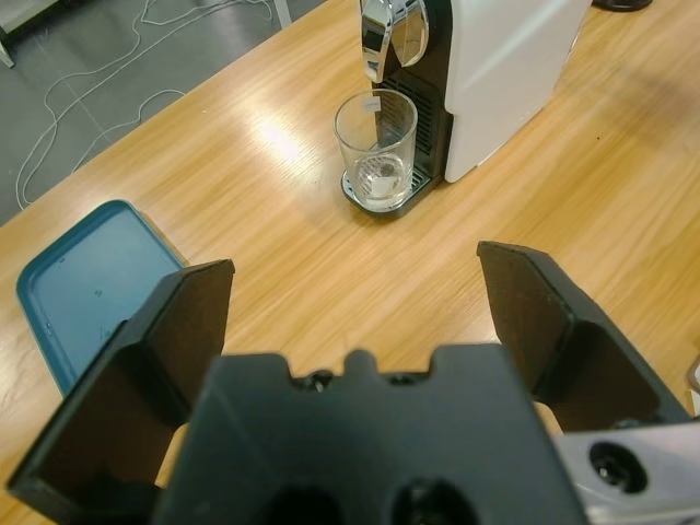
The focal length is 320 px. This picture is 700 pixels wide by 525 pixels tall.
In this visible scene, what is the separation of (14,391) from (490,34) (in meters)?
0.561

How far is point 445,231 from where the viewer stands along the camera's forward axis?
348 mm

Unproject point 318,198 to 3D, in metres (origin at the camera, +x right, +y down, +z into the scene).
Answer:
(-0.046, -0.102, 0.387)

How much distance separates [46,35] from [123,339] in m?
3.531

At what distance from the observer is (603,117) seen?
0.380 m

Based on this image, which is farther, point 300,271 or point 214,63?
point 214,63

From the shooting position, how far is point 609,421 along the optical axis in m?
0.068

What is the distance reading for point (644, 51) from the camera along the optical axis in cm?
41.5

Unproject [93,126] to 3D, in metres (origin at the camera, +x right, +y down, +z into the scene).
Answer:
(-1.377, -0.821, 1.666)

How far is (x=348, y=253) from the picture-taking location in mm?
353

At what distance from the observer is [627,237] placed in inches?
12.54

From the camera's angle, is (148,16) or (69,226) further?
(148,16)

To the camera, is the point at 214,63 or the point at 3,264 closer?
the point at 3,264

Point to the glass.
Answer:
(375, 148)

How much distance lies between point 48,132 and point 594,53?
2421 mm

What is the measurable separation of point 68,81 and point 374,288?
2.635 metres

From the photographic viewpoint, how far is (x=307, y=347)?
0.317m

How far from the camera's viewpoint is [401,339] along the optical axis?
12.12 inches
